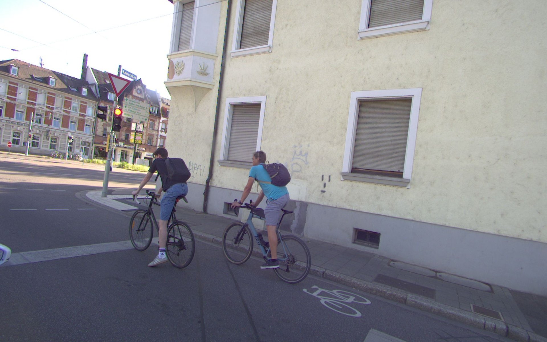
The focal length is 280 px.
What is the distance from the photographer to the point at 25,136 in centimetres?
4577

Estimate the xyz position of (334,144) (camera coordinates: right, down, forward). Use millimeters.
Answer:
(1487, -820, 7012)

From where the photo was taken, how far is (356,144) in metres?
6.86

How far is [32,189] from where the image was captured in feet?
32.8

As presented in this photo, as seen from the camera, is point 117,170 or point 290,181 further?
point 117,170

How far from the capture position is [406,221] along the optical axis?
600cm

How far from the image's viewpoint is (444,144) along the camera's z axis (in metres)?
5.78

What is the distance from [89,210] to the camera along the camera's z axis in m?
7.74

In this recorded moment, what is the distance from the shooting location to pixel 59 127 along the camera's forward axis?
4974 cm

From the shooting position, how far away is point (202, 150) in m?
9.36

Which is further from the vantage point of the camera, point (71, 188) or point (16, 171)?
point (16, 171)

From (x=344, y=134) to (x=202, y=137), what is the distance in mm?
4820

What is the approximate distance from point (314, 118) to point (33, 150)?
57.1 m

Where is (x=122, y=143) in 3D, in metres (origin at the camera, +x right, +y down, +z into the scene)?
(-31.06, -6.95, 57.31)

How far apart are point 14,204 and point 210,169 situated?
497cm

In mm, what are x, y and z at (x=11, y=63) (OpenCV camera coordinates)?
(-43332, -18196, 46265)

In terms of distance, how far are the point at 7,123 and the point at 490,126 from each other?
59936 millimetres

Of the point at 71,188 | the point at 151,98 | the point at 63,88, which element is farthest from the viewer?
the point at 151,98

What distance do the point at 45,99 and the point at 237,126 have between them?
55.3 metres

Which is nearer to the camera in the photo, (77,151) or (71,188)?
(71,188)

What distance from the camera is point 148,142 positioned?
6520cm

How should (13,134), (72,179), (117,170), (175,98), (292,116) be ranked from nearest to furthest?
(292,116) → (175,98) → (72,179) → (117,170) → (13,134)

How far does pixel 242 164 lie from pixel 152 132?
63577 mm
